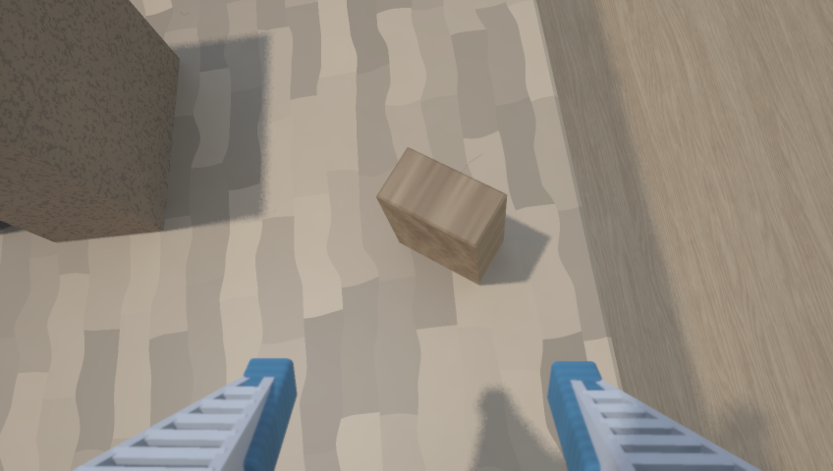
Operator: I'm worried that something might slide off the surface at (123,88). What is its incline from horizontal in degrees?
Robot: 90
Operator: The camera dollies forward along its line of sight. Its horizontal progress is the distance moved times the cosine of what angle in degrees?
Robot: 70
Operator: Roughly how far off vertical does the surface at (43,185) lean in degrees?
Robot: 0
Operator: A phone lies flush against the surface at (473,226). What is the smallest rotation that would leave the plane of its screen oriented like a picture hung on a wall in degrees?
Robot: 90
